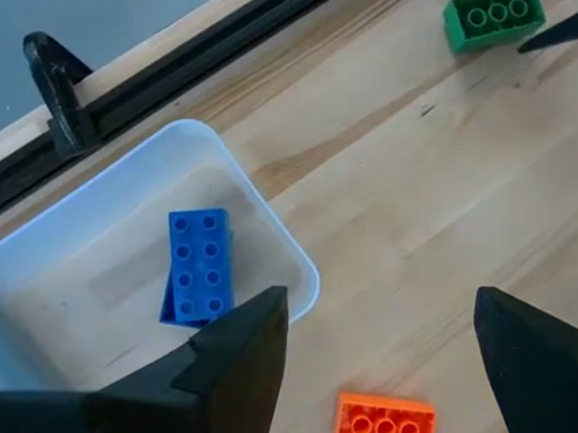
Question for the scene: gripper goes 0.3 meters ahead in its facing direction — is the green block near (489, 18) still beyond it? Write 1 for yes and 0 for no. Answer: 0
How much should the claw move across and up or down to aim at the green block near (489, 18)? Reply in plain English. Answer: Approximately 0.09 meters to the right and 0.09 meters up.
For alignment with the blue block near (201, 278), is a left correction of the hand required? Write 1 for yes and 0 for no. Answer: 1
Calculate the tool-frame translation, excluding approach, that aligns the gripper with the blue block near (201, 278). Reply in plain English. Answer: The in-plane displacement from the gripper axis to the blue block near (201, 278) amounts to 0.10 meters to the left and 0.06 meters down.
